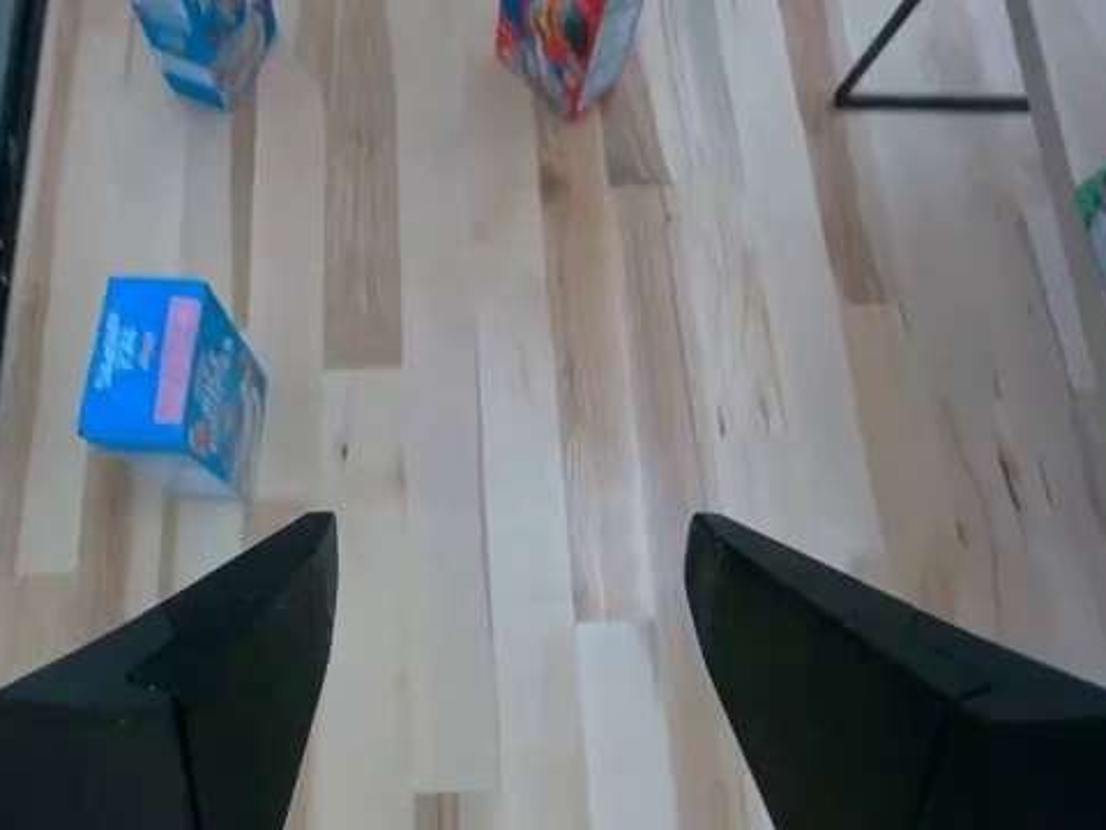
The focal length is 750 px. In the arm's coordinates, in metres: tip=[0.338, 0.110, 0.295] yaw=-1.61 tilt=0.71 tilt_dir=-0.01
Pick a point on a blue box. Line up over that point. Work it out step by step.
Blue box: at (210, 35)
Where the gripper would land: (482, 650)
Offset right in the image ~ -0.154 m
Offset up in the image ~ 0.332 m
Image right, in the arm's axes = (cos(yaw), sin(yaw)) = (cos(-1.61), sin(-1.61)) = (-0.039, -0.999)
Image up, in the arm's axes = (-sin(yaw), cos(yaw)) = (0.999, -0.039)
Move = offset right * image right + offset up * image up = -0.154 * (-0.039, -0.999) + 0.332 * (0.999, -0.039) = (0.338, 0.141) m
Goal = tip + move = (0.338, 0.110) + (0.338, 0.141) = (0.676, 0.251) m
Distance to move = sqrt(0.338**2 + 0.141**2) = 0.366 m
Lined up before the move (within 0.02 m)? 0.366 >= 0.02, so no
